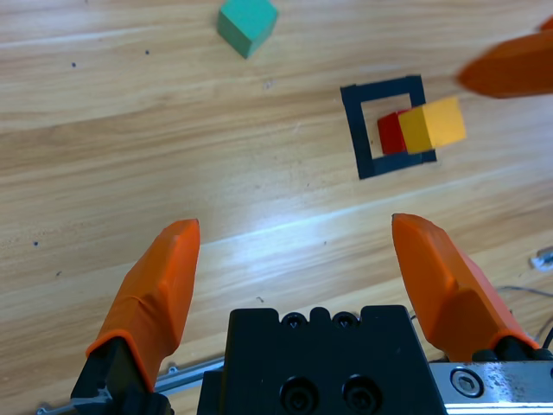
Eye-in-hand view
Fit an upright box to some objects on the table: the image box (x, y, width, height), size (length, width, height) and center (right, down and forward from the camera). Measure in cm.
red cube: [378, 110, 31, 45], [4.0, 1.2, 3.7], [12.2, -7.8, 36.3] cm

